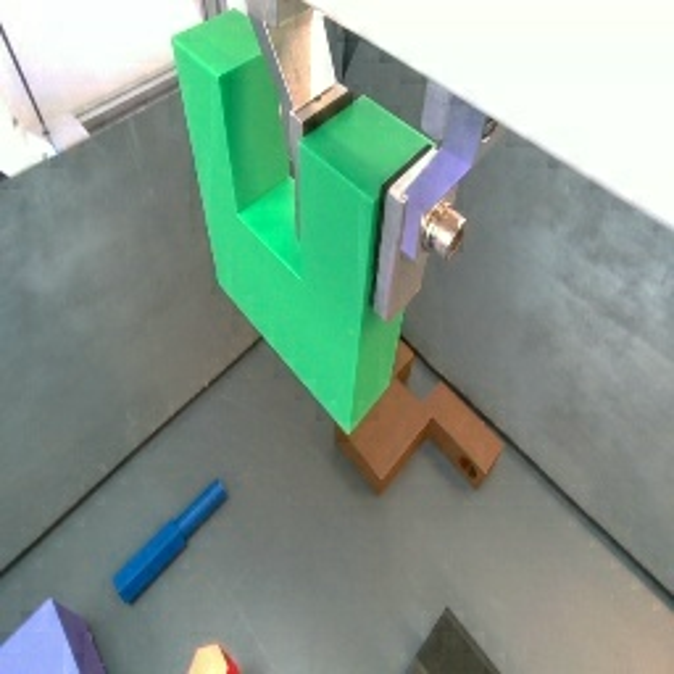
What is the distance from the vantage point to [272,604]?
0.339m

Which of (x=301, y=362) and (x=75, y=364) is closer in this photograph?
(x=301, y=362)

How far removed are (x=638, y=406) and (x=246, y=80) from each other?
360 mm

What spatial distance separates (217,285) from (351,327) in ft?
1.019

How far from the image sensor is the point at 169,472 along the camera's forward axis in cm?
39.4

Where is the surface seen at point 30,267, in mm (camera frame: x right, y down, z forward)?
(-248, -45, 339)

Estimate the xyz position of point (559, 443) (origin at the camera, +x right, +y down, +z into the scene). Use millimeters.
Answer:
(213, 72, 378)

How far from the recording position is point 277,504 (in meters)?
0.379

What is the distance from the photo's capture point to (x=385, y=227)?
125 mm

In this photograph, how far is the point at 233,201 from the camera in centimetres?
18.2

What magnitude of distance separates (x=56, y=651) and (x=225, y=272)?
0.230m

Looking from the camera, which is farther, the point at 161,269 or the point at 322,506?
the point at 161,269

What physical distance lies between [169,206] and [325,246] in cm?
31.3

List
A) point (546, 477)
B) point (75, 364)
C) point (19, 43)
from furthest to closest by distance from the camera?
1. point (19, 43)
2. point (546, 477)
3. point (75, 364)

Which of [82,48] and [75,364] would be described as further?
[82,48]

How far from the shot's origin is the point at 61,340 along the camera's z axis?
1.171 feet

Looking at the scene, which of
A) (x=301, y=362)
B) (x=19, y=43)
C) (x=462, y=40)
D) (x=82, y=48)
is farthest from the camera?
(x=82, y=48)

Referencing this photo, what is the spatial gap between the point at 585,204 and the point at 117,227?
403 millimetres

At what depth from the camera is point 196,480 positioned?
1.280 ft

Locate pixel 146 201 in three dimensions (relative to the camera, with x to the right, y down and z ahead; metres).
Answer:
(-0.175, -0.100, 0.393)

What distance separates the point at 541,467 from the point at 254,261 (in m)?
0.325

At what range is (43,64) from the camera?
29.98 inches

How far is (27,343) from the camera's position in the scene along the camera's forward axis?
13.40 inches
